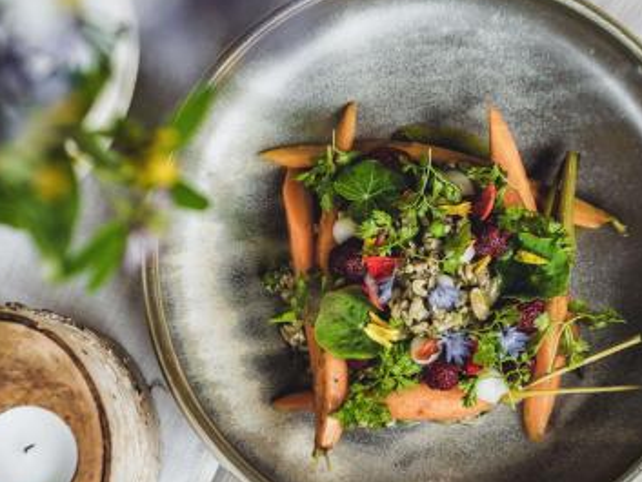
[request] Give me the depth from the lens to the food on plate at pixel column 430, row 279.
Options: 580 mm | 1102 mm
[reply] 580 mm
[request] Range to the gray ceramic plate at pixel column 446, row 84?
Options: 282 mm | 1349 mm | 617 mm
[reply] 617 mm
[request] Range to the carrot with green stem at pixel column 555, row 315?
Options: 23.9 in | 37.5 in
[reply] 23.9 in
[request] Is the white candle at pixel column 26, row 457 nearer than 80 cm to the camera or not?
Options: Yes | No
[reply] Yes
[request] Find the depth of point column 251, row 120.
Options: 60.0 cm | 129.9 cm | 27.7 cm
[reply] 60.0 cm
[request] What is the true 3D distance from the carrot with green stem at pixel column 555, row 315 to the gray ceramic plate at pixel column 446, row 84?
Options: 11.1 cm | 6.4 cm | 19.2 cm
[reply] 11.1 cm
